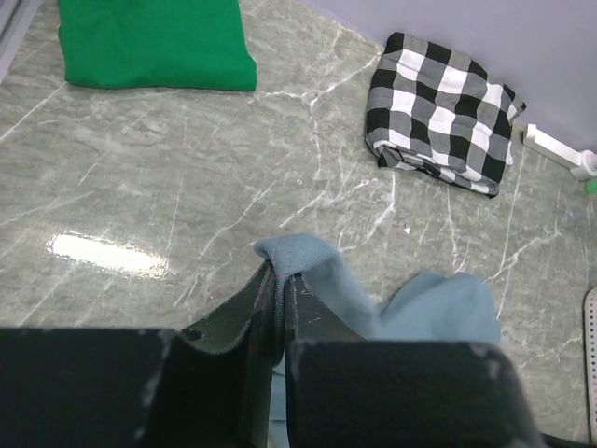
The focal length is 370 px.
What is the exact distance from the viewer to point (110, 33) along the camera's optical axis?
372 millimetres

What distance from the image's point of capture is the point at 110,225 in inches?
14.41

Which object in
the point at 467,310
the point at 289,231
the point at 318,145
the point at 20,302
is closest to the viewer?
the point at 20,302

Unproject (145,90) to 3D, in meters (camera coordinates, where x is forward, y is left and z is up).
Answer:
(0.408, 0.170, 0.153)

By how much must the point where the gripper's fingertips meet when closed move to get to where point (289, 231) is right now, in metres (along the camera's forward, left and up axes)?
(0.298, 0.003, 0.012)

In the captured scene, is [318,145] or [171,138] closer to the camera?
[171,138]

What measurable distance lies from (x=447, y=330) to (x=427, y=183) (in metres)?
0.218

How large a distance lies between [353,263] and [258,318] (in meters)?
0.396

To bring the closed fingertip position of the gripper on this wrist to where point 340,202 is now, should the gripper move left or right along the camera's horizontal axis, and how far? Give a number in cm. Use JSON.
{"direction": "right", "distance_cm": 6.3}

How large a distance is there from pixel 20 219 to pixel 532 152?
804mm

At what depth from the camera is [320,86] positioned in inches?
20.12

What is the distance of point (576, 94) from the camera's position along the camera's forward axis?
61.2cm

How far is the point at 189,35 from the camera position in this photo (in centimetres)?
40.9

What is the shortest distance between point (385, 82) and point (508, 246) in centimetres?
34.3

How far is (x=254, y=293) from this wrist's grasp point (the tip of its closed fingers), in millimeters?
44

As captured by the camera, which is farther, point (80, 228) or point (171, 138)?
point (171, 138)

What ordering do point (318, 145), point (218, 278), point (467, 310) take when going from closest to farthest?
point (218, 278), point (318, 145), point (467, 310)

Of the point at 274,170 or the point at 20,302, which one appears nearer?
the point at 20,302

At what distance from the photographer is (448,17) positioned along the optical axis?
1.705 ft

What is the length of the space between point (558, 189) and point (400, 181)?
39.4 centimetres

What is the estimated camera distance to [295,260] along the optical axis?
133 millimetres

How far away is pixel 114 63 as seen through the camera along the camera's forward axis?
1.226ft

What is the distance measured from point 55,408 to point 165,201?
386mm

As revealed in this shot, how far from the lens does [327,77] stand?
20.46 inches

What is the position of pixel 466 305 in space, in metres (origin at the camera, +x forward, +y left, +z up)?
(0.534, -0.250, -0.117)

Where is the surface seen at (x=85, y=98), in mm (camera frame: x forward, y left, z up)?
(379, 222, 134)

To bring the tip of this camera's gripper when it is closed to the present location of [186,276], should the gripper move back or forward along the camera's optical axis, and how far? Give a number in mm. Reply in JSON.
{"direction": "forward", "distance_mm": 238}
